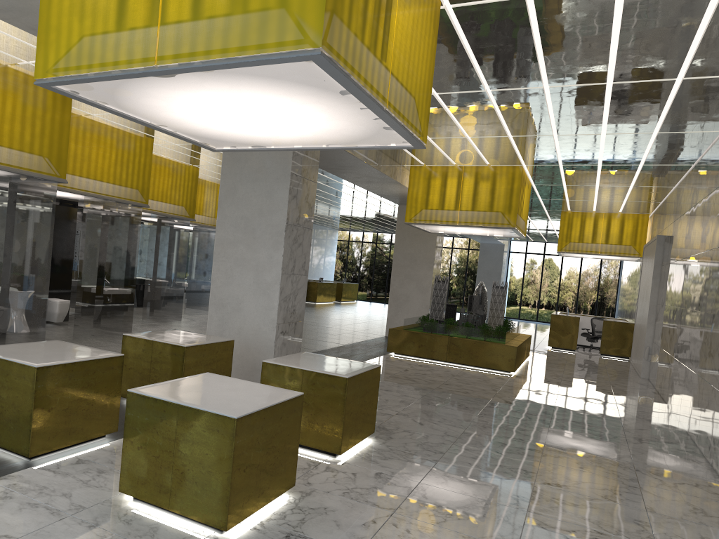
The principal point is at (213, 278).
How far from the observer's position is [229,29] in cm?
481

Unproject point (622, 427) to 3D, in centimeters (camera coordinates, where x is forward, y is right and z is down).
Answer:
(1173, 799, 291)

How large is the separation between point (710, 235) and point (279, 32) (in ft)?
38.1

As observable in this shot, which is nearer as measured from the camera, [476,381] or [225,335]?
[225,335]

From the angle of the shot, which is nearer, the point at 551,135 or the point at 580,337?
the point at 551,135

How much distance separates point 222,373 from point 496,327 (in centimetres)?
1214

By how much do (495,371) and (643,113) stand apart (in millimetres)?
8762

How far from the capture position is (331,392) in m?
8.06

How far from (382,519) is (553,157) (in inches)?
498

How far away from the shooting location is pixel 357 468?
781 cm

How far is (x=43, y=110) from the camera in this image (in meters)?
12.3

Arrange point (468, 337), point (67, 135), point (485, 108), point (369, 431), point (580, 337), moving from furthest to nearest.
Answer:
point (580, 337), point (468, 337), point (67, 135), point (485, 108), point (369, 431)

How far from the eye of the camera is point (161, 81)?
557 centimetres

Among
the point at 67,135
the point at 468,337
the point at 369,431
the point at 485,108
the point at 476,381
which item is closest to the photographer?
the point at 369,431

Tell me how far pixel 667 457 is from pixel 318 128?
27.2 ft

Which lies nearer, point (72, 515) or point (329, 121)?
point (72, 515)

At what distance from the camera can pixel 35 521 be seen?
5.49 meters

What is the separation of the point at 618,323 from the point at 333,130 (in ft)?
76.2

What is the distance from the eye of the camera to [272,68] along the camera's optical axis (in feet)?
16.0

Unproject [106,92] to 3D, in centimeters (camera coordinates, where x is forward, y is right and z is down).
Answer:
(614, -109, -191)

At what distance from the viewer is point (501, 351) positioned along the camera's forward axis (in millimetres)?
17195

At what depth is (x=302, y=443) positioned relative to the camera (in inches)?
326

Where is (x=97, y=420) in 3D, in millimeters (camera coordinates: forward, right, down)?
(7748, -1506, 1829)
